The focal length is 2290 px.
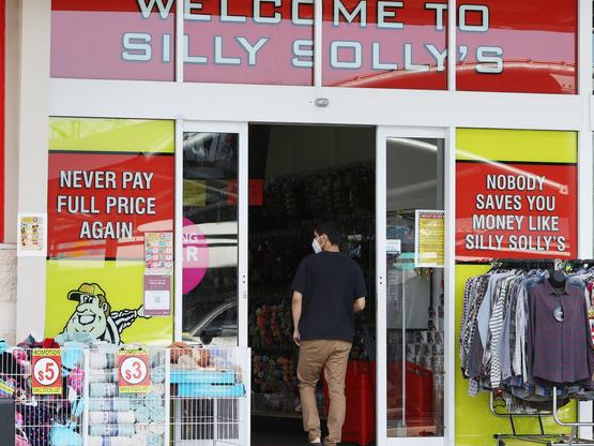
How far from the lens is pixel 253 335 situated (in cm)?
2360

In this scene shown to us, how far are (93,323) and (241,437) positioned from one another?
1703mm

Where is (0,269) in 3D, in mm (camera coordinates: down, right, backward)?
(365, -2326, -17942)

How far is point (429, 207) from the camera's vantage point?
19.7m

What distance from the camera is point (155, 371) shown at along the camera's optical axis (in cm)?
1700

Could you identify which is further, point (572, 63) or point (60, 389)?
point (572, 63)

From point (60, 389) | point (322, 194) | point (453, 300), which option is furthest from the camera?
point (322, 194)

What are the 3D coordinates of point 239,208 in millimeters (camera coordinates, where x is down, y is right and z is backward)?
(-120, -478, -18937)

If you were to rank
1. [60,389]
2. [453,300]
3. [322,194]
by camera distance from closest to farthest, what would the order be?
[60,389]
[453,300]
[322,194]

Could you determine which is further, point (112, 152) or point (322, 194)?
point (322, 194)

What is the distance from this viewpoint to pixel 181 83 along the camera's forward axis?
61.5 feet

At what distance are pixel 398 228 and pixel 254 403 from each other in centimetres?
439

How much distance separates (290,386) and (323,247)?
15.3 ft

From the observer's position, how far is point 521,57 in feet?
65.3

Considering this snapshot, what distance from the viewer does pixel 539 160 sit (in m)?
19.8

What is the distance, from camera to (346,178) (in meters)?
22.9

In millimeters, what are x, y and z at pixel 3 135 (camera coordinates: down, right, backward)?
(-691, -2322, -18110)

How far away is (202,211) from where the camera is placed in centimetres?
1887

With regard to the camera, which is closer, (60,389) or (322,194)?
(60,389)

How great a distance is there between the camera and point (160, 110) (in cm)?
1864

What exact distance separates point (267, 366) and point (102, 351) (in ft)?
21.6

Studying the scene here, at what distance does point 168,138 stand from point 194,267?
42.3 inches

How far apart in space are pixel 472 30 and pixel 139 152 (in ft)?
10.6
